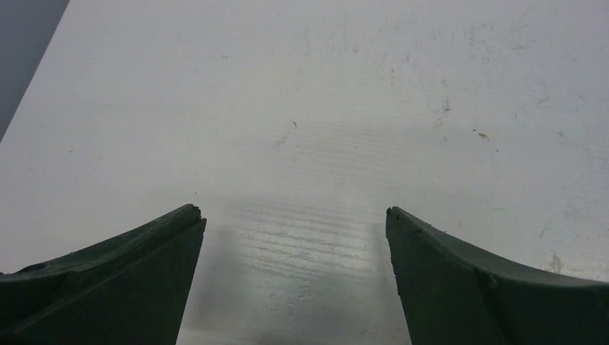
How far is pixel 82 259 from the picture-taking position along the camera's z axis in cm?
7.9

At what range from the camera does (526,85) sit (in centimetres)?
19.8

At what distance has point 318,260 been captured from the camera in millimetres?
170

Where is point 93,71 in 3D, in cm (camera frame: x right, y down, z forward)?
(-15.2, -7.6, 22.3)

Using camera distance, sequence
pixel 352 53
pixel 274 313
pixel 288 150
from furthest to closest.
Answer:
pixel 352 53
pixel 288 150
pixel 274 313

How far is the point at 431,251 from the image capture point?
0.09m

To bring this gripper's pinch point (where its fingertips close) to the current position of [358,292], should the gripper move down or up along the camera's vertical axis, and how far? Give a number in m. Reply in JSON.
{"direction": "down", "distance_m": 0.045}

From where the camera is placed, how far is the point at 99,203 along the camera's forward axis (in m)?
0.19

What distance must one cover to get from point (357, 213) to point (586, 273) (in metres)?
0.12

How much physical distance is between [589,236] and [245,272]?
0.19 m

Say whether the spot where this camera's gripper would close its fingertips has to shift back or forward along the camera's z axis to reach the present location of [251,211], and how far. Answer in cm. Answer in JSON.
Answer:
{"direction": "forward", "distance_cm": 3.2}

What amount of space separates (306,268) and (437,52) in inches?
6.56

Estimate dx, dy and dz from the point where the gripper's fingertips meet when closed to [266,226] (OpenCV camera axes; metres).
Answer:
(-0.016, 0.012, 0.029)

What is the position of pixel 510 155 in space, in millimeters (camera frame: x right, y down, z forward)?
(124, -12, 183)

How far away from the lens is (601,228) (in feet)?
0.55

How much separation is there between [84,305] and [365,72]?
194 millimetres

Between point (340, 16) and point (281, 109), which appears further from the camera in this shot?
point (340, 16)

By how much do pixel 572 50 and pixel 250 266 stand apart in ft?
0.82

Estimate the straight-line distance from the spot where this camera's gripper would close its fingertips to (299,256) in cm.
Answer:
3.5

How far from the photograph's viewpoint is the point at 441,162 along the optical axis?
7.27 inches

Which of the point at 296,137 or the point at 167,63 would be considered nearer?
the point at 296,137

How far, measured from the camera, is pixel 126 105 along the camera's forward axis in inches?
8.33

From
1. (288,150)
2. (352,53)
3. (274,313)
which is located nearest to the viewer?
(274,313)

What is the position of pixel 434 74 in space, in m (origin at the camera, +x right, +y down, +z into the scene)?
(0.088, -0.068, 0.205)

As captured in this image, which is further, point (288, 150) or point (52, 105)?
point (52, 105)

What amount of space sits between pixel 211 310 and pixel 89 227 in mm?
92

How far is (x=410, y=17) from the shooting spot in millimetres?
222
